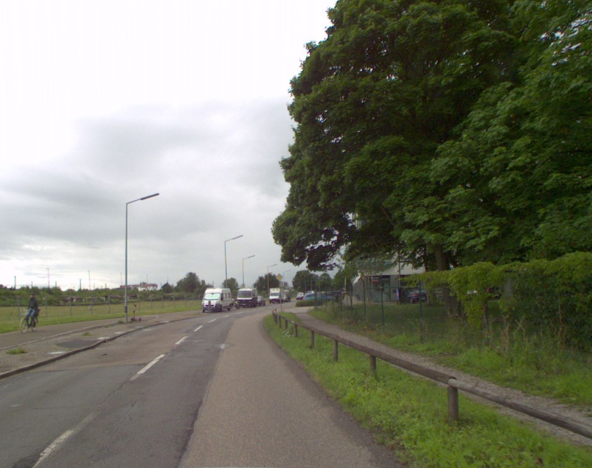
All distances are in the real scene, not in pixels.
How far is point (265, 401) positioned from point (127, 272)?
2693 cm

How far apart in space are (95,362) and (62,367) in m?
0.85

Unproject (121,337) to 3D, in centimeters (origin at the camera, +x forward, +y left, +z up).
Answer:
(2023, 793, -456)

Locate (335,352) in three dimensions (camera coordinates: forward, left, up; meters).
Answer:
(10.98, -0.87, -2.68)

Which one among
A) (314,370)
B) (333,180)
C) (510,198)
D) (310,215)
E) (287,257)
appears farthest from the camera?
(287,257)

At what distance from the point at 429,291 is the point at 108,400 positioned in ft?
27.5

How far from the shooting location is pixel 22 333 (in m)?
20.5

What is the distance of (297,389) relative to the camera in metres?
7.28

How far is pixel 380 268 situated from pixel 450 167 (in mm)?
38085

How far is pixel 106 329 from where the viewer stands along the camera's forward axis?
2461 centimetres

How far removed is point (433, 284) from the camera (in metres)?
12.0

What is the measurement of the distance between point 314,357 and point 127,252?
24613mm

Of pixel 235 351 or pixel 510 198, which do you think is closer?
pixel 235 351

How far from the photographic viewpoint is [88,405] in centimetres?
619

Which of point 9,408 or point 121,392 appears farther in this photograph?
point 121,392

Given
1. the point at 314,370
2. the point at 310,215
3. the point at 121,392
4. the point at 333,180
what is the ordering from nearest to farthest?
1. the point at 121,392
2. the point at 314,370
3. the point at 333,180
4. the point at 310,215

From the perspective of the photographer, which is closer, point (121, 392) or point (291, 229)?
point (121, 392)

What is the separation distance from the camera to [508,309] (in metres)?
9.03

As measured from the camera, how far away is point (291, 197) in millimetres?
21733

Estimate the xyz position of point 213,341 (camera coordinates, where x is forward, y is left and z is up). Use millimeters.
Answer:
(15405, 2791, -3529)

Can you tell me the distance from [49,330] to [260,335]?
12.0m

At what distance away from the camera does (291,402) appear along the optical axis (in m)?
6.40

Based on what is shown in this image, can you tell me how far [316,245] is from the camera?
26.4 m
